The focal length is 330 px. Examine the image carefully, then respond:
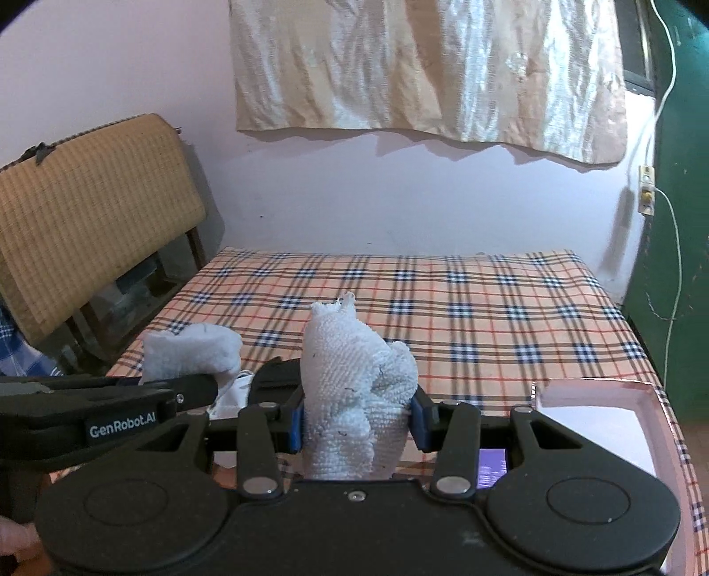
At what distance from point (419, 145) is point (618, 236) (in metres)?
0.754

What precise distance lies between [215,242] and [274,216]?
316 mm

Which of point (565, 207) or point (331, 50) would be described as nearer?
point (331, 50)

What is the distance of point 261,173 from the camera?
103.9 cm

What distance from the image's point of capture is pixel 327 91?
0.811 meters

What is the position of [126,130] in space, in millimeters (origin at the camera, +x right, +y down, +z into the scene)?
(-698, -547, 705)

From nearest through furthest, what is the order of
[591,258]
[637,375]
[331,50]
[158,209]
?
[637,375]
[331,50]
[158,209]
[591,258]

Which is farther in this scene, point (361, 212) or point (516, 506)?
point (361, 212)

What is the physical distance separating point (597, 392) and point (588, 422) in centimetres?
4.2

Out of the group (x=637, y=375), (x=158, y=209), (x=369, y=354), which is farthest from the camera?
(x=158, y=209)

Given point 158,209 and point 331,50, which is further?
point 158,209

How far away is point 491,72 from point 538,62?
160 mm

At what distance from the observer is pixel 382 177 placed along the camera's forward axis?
0.969 metres

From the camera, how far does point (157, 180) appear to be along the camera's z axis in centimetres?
80.9

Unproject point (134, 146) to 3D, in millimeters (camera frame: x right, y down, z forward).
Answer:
(-653, -485, 716)

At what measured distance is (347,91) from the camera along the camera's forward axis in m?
0.816

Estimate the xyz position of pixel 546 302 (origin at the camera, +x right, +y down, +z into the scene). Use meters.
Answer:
(0.321, -0.016, 0.499)

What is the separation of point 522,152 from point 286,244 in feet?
2.856

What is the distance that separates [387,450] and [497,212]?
1.003 m

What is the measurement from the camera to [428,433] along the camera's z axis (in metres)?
0.095

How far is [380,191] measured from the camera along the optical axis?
99.6 centimetres

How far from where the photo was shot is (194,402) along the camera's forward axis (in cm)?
15.8

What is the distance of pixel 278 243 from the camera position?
1188 millimetres
